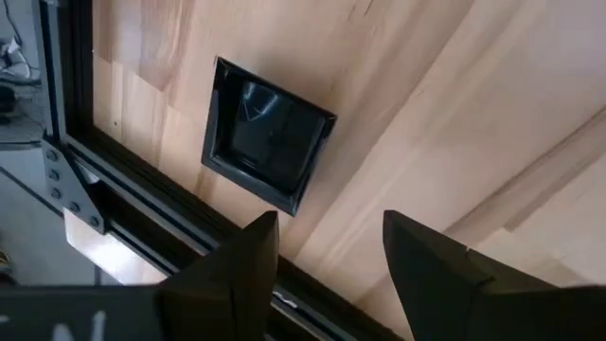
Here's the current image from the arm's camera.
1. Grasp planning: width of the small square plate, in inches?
approximately 2.3 inches
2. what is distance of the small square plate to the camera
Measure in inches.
approximately 6.1 inches
